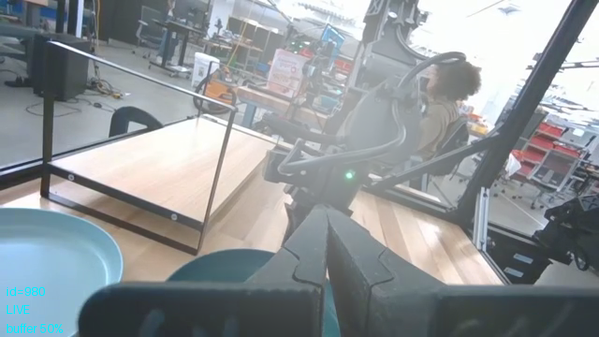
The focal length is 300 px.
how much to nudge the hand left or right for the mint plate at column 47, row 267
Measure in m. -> left 0.248
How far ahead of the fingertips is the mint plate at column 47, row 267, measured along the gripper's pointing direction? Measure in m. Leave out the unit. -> 0.134
